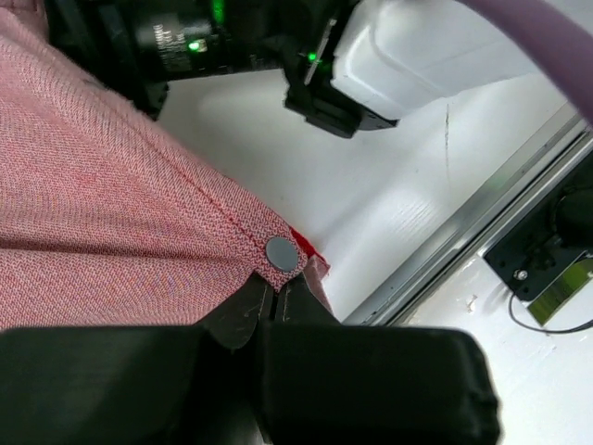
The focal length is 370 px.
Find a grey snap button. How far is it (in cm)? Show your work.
Pixel: (280, 253)
Edge pixels: (266, 242), (298, 266)
Size in pixels = √((298 − 266)² + (266 − 242)²) = 40 px
True size ≈ 1.4 cm
Distance = focal length × true size / size in pixels = 370 × 1.4 / 40 = 12.9 cm
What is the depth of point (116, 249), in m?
0.19
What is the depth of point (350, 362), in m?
0.03
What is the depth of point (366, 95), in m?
0.21
